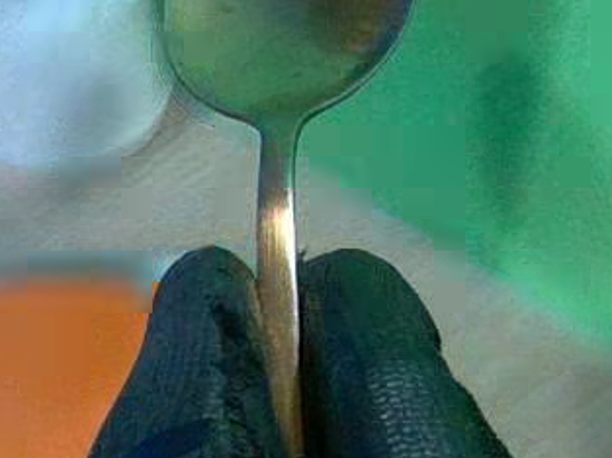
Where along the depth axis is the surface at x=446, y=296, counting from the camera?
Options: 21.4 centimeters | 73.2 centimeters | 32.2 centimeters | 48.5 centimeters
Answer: 32.2 centimeters
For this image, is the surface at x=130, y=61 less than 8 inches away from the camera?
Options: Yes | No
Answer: No
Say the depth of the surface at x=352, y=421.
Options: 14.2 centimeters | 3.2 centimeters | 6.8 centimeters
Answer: 6.8 centimeters
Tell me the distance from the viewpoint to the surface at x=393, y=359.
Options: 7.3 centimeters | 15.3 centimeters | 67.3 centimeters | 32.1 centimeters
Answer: 7.3 centimeters
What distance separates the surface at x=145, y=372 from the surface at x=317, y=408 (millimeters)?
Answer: 16 millimeters.
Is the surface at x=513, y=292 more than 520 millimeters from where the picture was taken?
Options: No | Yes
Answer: No
